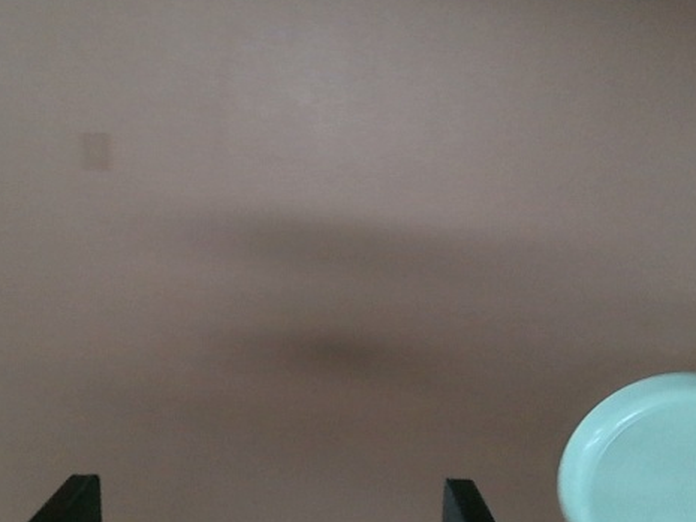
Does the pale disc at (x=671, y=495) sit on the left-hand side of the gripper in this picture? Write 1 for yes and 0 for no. 0
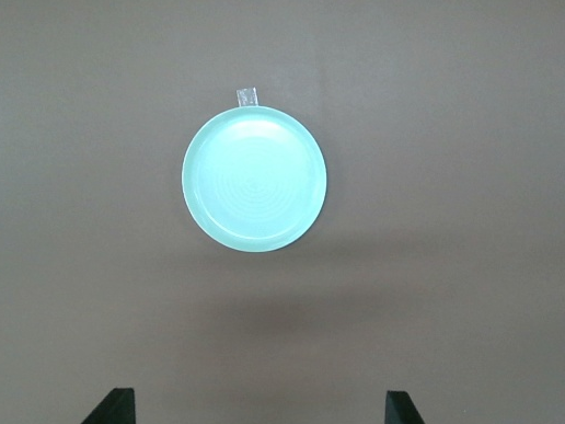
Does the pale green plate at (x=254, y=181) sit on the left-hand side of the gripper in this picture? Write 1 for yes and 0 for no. 1
